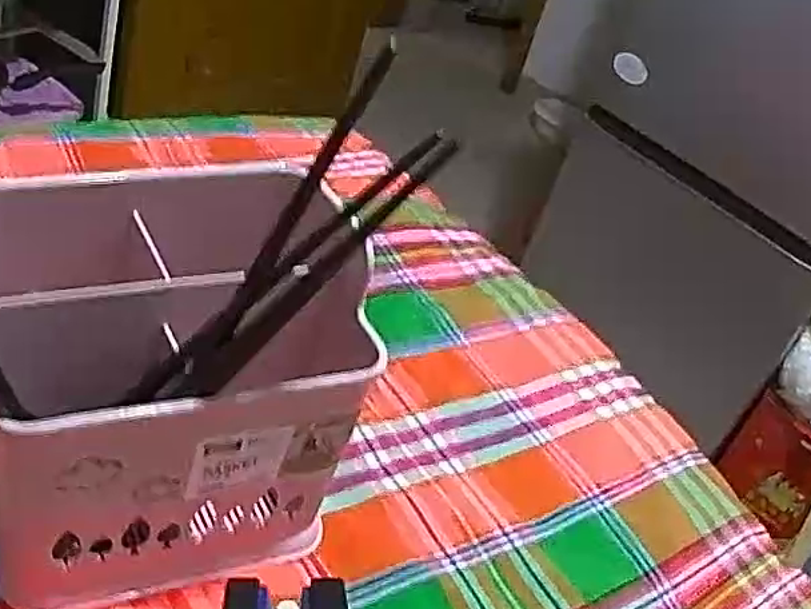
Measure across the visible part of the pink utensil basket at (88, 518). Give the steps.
Real size ≈ 16.9 cm
Opposite edges: (159, 170), (194, 580)
Size in pixels = √((194 − 159)² + (580 − 170)²) = 411 px
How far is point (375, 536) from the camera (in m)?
0.379
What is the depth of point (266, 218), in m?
0.341
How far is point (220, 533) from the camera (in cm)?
33.3
